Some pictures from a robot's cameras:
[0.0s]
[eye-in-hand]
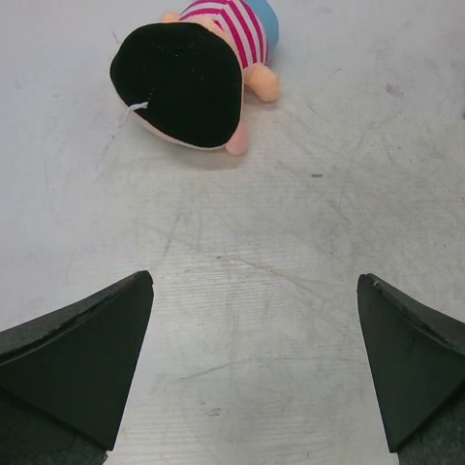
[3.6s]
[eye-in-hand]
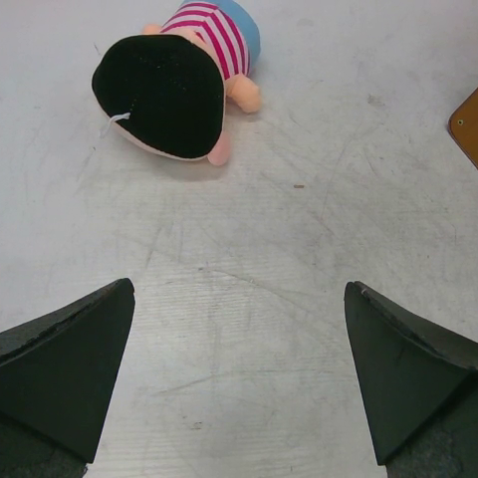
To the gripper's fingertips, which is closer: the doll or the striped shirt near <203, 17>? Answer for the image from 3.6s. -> The doll.
